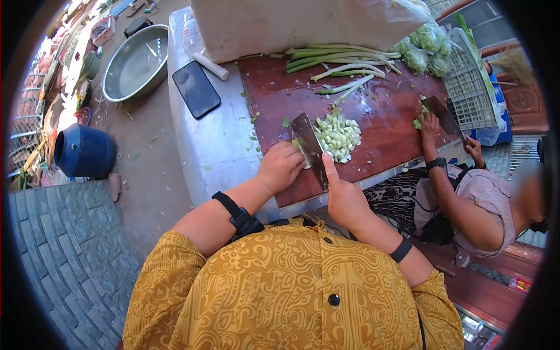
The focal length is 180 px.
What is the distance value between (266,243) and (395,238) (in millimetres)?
227

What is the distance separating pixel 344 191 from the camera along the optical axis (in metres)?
0.296

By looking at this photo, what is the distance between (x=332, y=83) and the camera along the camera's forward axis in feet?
1.395

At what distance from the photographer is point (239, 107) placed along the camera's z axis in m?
0.398

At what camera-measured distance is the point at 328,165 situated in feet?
1.045

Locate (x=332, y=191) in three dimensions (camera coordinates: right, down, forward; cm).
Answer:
(9.3, 2.6, 30.6)

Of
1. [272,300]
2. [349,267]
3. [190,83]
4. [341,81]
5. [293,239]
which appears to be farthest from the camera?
[341,81]

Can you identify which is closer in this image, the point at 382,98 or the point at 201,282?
the point at 201,282

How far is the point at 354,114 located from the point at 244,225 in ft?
1.293

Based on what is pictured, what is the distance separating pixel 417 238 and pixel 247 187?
666mm

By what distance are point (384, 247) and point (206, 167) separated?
0.396 metres

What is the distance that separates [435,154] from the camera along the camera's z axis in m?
0.419

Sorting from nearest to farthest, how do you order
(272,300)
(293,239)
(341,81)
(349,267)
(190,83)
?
(272,300) → (349,267) → (293,239) → (190,83) → (341,81)

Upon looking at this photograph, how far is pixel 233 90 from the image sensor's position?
39.7cm

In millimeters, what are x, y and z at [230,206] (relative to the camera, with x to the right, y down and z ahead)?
(-85, 52, 299)

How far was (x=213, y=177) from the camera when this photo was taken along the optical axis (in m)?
0.389

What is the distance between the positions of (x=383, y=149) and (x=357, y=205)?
27.4 centimetres

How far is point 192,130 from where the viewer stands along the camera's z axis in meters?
0.379

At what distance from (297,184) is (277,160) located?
0.097 meters

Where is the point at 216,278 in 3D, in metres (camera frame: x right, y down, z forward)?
(-0.065, 0.104, 0.152)

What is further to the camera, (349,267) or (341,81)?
(341,81)

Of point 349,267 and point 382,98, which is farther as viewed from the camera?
point 382,98

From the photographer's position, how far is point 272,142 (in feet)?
1.336
